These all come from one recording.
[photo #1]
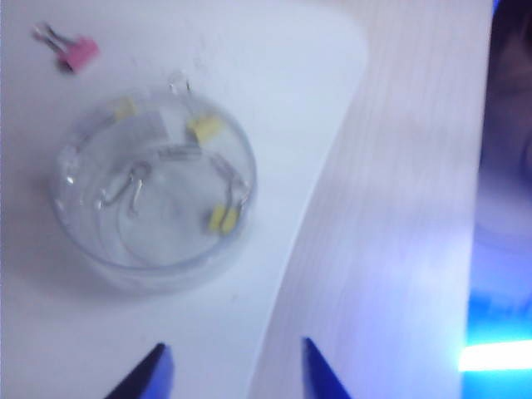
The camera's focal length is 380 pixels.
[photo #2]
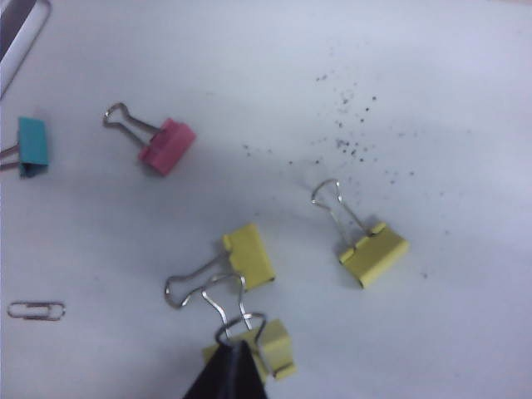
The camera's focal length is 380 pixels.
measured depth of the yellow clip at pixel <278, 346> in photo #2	11.2 cm
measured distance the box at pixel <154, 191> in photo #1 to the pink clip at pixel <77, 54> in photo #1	11.8 cm
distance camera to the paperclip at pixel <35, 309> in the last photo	17.3 cm
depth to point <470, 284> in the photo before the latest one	30.9 cm
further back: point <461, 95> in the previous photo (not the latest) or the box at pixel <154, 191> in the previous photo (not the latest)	point <461, 95> in the previous photo (not the latest)
